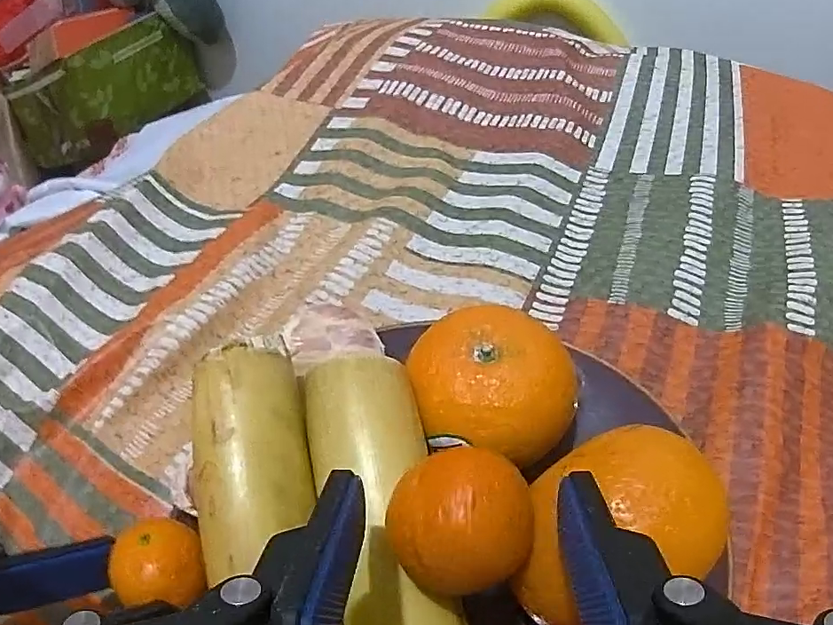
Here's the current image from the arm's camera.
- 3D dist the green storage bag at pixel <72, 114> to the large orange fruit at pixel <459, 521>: 147.1 cm
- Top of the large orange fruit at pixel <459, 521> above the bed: 6.2 cm
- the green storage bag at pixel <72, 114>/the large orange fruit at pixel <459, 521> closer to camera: the large orange fruit
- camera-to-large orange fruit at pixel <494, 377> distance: 17.7 cm
